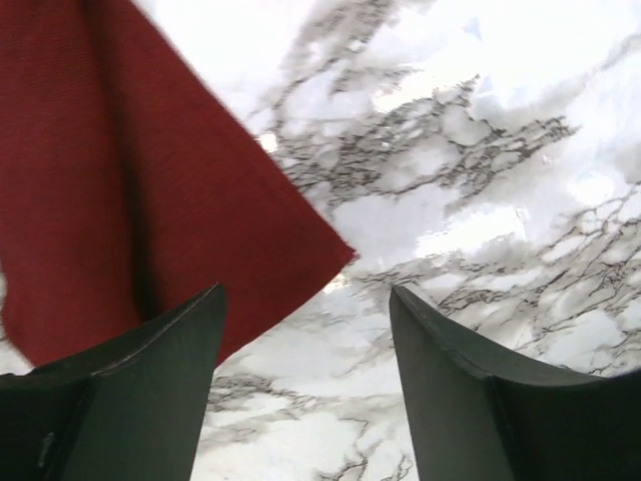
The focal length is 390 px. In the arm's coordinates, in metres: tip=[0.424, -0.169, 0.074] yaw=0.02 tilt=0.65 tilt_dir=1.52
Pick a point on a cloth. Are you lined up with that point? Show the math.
Cloth: pixel (141, 199)
Going straight down, the gripper lands at: (305, 258)
Error right in the picture: about -0.079 m
Error up in the picture: about 0.032 m
Picture right, in the arm's axes = (cos(yaw), sin(yaw)) = (cos(0.02), sin(0.02)) = (1.000, 0.020)
Picture up, in the arm's axes = (-sin(yaw), cos(yaw)) = (-0.020, 1.000)
Move = error right * picture right + error up * picture up = -0.079 * (1.000, 0.020) + 0.032 * (-0.020, 1.000) = (-0.080, 0.030) m
Target = tip + move = (0.424, -0.169) + (-0.080, 0.030) = (0.344, -0.139) m
Length of the move = sqrt((-0.080)^2 + 0.030^2) = 0.085 m
Lined up (within 0.02 m)? 0.085 >= 0.02, so no
